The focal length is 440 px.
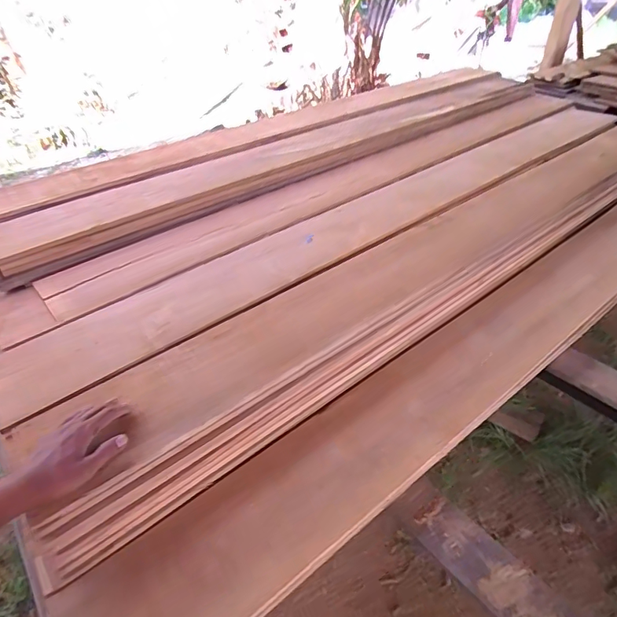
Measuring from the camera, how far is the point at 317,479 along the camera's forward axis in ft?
2.363

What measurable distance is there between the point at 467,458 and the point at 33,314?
1.490 metres

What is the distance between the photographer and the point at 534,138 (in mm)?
1668

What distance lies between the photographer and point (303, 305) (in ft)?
3.015

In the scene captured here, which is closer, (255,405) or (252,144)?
(255,405)

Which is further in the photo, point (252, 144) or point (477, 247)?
point (252, 144)

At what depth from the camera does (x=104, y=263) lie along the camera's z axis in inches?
41.64

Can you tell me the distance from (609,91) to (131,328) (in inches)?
98.66

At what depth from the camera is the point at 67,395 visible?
0.734 m

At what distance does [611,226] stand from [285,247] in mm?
1028

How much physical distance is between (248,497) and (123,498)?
18.8 centimetres

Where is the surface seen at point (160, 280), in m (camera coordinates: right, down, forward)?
(-0.332, -0.064, 0.982)

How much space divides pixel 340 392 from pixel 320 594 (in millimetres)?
866

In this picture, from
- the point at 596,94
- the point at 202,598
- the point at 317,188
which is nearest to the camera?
the point at 202,598

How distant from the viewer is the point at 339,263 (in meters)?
1.032

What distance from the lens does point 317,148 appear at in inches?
58.96

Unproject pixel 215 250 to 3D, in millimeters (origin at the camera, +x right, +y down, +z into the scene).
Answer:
(-226, -142, 1065)

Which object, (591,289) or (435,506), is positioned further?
(591,289)

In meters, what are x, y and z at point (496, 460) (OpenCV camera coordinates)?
(0.692, 0.561, 1.659)

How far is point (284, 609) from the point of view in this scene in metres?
1.349

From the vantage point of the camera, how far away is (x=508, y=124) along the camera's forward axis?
1765mm

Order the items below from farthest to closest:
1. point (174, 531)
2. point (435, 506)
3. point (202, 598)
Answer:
point (435, 506)
point (174, 531)
point (202, 598)

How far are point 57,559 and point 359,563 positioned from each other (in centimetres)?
107.1
